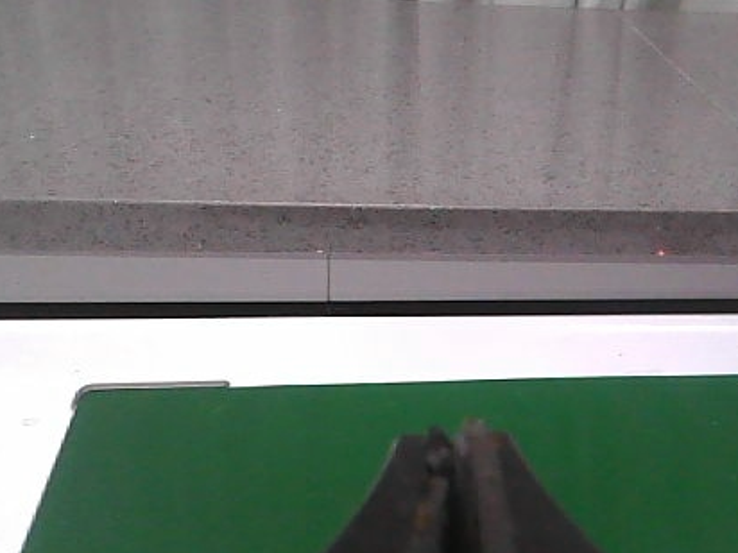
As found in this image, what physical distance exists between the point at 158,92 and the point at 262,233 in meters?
0.250

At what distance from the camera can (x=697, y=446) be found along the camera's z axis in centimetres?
44.4

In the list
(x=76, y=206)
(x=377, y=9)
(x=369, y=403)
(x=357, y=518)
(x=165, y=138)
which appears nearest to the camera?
(x=357, y=518)

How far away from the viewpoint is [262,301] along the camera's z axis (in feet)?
2.217

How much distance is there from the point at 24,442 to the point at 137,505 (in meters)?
0.171

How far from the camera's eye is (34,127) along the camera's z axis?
2.397 feet

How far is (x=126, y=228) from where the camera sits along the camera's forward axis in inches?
24.82

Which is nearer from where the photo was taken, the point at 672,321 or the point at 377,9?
the point at 672,321

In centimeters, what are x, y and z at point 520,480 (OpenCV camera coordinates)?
(1.8, 2.4, 10.1)

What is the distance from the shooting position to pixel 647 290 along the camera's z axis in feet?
2.239

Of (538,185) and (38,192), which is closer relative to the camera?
(38,192)

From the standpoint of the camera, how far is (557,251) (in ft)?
2.136

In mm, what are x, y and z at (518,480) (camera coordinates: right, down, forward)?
(17, 24, 101)

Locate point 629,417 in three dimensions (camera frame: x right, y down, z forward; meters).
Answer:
(0.141, 0.076, 0.463)

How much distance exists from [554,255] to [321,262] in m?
0.174

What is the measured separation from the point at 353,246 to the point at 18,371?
0.239 m

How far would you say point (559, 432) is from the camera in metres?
0.453

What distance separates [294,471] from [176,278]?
0.269 m

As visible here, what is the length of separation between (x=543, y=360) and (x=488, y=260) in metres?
0.088

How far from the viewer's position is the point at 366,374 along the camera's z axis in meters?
0.614

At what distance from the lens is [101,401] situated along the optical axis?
476 millimetres

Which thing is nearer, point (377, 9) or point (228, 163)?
point (228, 163)

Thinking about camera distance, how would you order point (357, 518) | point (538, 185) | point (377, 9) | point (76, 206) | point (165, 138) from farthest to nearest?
point (377, 9) → point (165, 138) → point (538, 185) → point (76, 206) → point (357, 518)
